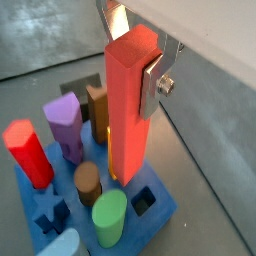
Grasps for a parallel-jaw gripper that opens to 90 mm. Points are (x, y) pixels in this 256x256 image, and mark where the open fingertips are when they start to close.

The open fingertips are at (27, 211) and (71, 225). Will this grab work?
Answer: Yes

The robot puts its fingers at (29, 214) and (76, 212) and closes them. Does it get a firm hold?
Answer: Yes

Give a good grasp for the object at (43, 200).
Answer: [[33, 235], [68, 194]]

